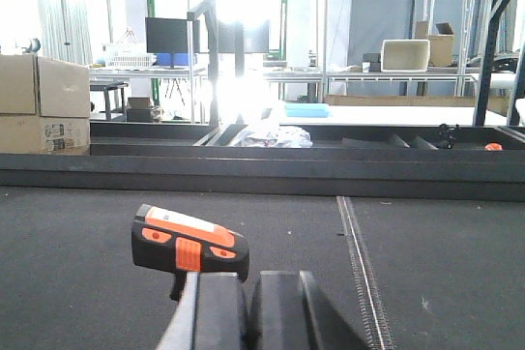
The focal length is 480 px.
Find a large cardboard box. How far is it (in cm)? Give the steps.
Pixel: (33, 98)
Endpoints: (14, 55), (14, 152)
Apparent size = 152 - 55 = 97 px
Physical size: about 21.8 cm
Distance from the camera = focal length * physical size / apparent size = 480 * 21.8 / 97 = 107.9 cm
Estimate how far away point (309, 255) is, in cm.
75.4
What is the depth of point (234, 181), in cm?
104.9
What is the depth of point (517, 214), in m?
0.911
